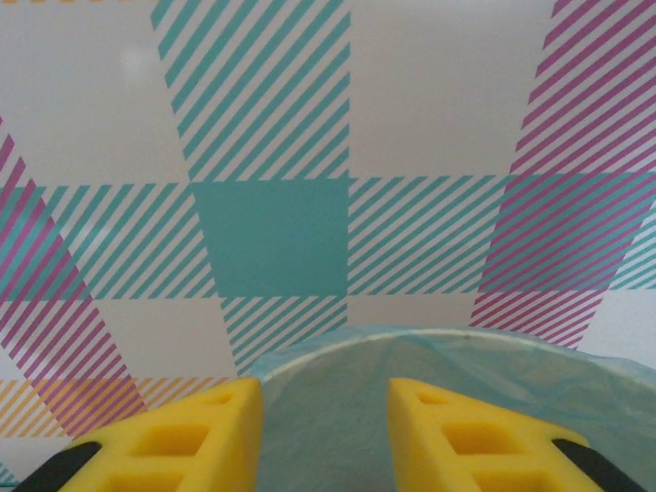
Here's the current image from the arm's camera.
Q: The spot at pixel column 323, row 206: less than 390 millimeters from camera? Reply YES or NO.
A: YES
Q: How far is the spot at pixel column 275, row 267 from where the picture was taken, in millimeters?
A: 258 millimeters
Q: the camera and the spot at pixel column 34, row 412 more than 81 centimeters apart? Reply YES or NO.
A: NO
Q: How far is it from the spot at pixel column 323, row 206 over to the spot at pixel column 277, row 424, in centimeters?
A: 11.7 centimeters
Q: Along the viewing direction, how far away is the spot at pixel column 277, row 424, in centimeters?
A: 17.7 centimeters
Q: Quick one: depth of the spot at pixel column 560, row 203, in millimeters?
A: 232 millimeters
